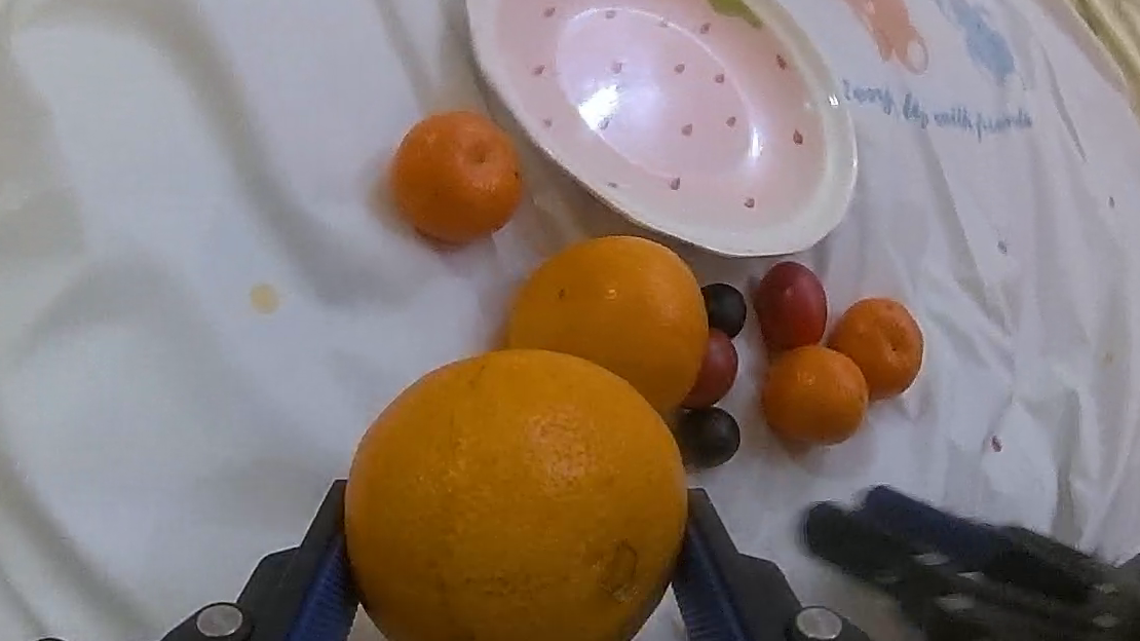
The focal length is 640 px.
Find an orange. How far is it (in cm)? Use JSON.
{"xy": [516, 493], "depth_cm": 9.0}
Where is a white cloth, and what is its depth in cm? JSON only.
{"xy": [219, 15], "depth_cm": 18.2}
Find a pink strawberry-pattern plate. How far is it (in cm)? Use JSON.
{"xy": [630, 47], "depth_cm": 27.9}
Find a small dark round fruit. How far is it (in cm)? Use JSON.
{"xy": [710, 438], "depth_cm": 22.0}
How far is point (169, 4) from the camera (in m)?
0.176
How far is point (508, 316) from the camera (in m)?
0.208
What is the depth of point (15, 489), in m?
0.134
